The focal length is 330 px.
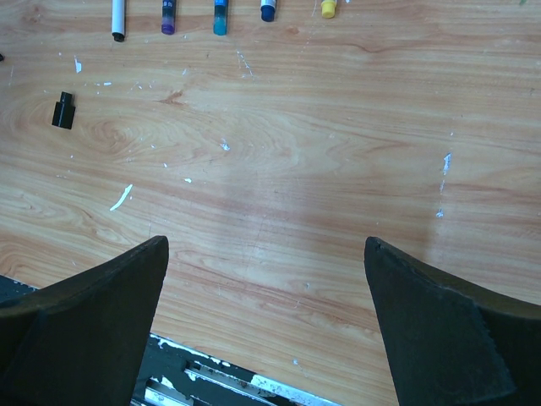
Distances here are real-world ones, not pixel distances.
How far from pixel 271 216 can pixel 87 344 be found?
0.174 meters

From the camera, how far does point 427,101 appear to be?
0.213 m

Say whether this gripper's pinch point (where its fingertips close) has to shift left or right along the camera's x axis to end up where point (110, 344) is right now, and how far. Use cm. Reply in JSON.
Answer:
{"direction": "left", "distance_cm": 4.0}

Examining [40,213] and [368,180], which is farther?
[40,213]

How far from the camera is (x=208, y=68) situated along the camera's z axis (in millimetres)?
265

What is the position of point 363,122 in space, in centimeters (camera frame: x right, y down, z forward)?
(6.5, -5.4, 22.6)

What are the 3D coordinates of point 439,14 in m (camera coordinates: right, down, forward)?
(0.110, -0.120, 0.210)

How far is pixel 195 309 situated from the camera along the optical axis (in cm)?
27.1

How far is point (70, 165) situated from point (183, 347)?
202 millimetres

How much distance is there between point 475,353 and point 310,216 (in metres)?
0.170

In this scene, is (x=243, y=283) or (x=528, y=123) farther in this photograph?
(x=243, y=283)

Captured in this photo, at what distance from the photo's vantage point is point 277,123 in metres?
0.246

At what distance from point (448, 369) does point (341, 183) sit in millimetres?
159

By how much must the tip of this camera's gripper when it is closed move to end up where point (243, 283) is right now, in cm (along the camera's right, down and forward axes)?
(-1.2, 4.5, 10.7)

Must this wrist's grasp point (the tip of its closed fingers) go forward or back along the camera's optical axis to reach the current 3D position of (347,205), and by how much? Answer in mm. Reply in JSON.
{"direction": "forward", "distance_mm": 81}

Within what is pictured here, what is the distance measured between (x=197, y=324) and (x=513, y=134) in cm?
26.2

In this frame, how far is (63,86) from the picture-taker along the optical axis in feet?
1.043

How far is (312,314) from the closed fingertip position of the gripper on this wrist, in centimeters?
11.6

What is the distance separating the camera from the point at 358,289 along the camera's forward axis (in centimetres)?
22.8

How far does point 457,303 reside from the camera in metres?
0.078

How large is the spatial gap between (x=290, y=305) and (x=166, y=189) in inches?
5.49

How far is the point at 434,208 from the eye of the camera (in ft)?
0.695

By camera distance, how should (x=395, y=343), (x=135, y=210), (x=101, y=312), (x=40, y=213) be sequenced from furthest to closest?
(x=40, y=213)
(x=135, y=210)
(x=395, y=343)
(x=101, y=312)

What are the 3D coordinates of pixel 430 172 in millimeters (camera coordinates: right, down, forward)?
(106, -18, 212)

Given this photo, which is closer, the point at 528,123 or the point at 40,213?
the point at 528,123

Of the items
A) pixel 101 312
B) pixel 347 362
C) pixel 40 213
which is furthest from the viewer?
pixel 40 213

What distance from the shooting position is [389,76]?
0.723 feet
